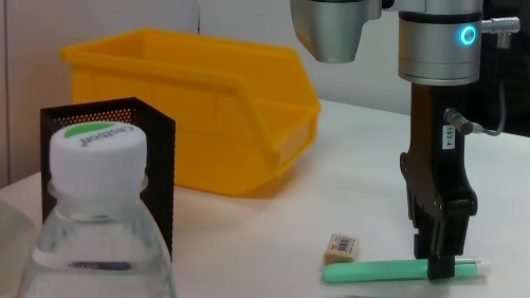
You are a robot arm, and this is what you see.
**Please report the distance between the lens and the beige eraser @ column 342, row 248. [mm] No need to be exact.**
491 mm

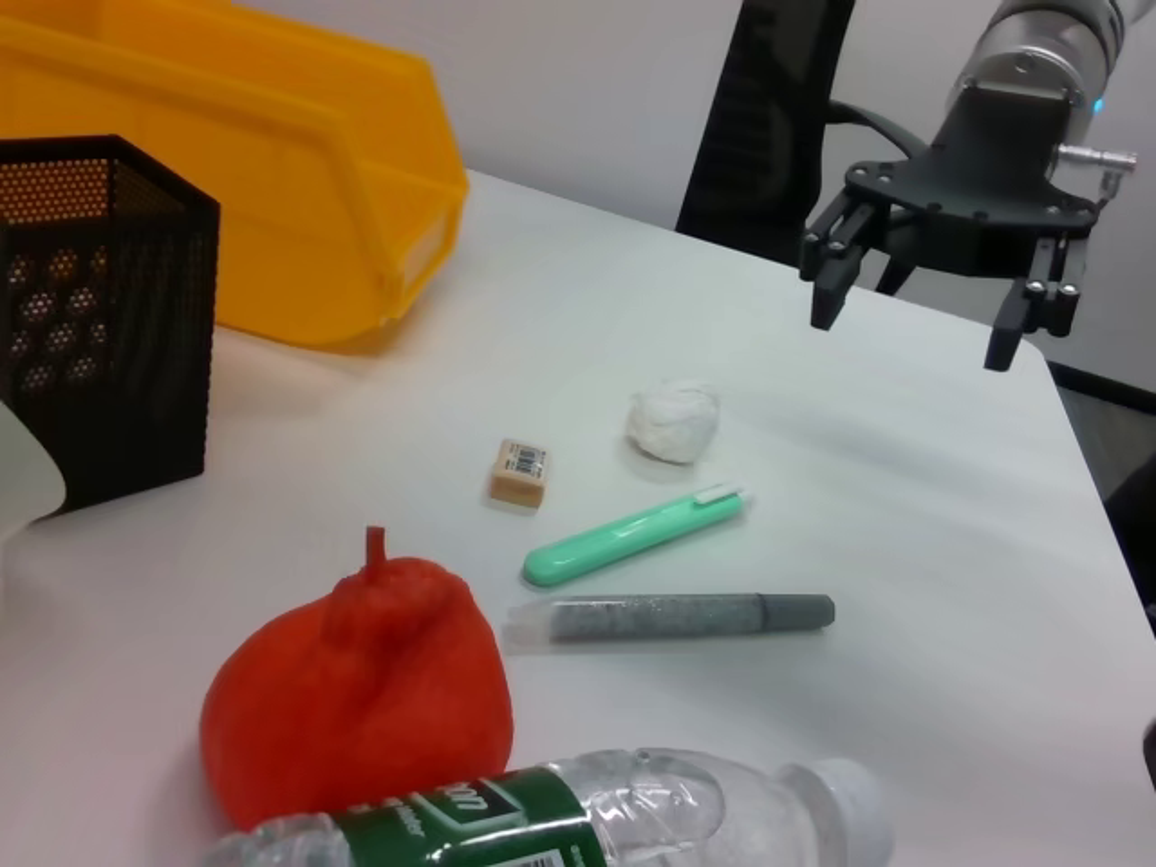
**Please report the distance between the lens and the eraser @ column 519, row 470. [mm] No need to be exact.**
456 mm

